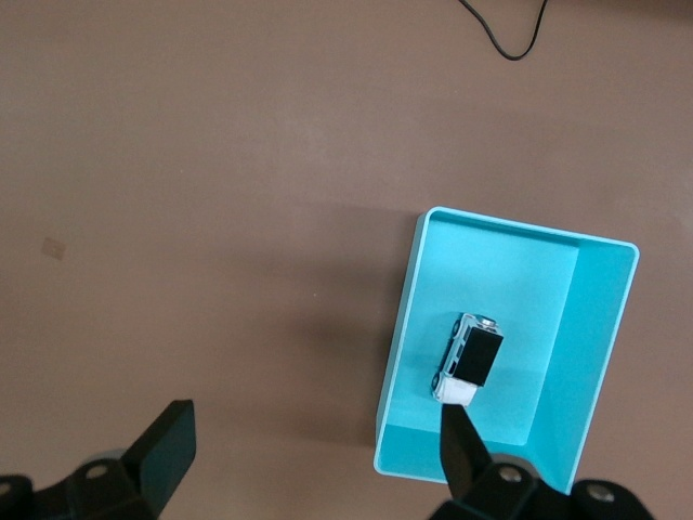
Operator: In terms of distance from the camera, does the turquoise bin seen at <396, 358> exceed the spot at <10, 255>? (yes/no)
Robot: No
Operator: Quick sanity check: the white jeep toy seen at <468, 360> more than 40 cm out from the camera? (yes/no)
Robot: Yes
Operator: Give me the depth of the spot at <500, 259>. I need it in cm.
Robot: 55.6
